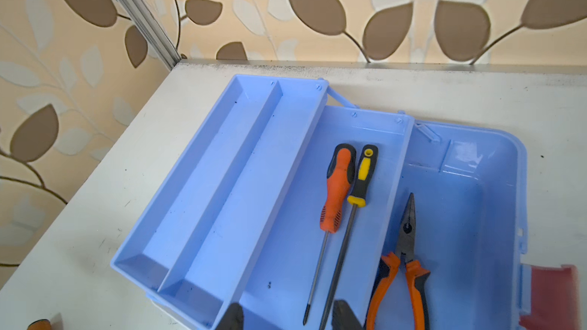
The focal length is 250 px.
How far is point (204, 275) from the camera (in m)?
0.210
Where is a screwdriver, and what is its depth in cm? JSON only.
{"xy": [369, 153], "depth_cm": 25.1}
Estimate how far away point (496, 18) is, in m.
0.342
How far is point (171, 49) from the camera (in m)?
0.663
